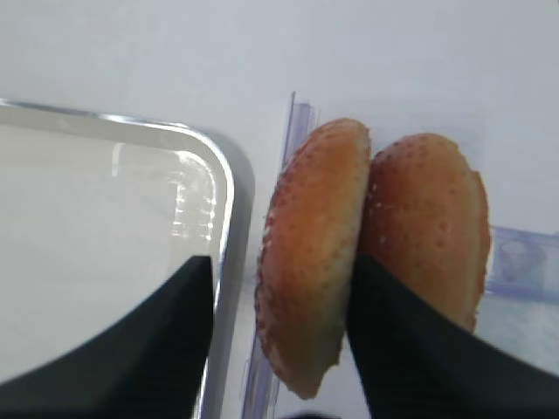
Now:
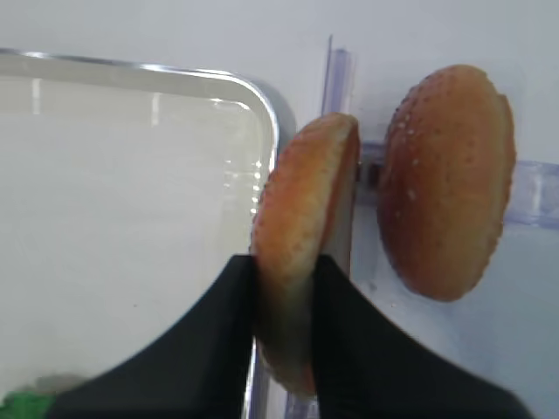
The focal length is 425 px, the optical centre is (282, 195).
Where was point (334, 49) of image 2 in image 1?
[297, 103]
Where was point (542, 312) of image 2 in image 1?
hidden
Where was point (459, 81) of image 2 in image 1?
[429, 153]
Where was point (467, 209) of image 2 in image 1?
[440, 301]
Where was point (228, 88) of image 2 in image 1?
[183, 141]
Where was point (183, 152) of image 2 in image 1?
[131, 206]
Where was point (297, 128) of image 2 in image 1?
[255, 181]
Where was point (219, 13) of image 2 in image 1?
[177, 60]
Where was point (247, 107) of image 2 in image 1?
[201, 162]
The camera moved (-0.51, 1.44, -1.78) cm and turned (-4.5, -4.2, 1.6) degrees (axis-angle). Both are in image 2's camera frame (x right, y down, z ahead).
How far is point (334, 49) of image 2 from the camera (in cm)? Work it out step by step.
In image 1: (297, 103)
Lens distortion: small
Without the rotation = (297, 103) rotated by (4.5, 4.2, -1.6) degrees = (326, 66)
Disparity in y = 66 − 49 = 17 px
Pixels from centre = 66 − 195 = -129 px
Depth = (focal length × move down − pixels from centre × move ahead) ÷ disparity = (425 × 1.44 − (-129) × (-1.78)) ÷ 17 = (612 − 229.62) ÷ 17 = 382.38 ÷ 17 = 22.5 cm
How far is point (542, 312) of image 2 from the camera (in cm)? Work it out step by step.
In image 1: hidden, so can't triangulate
Depth by eye ≈ 22.9 cm
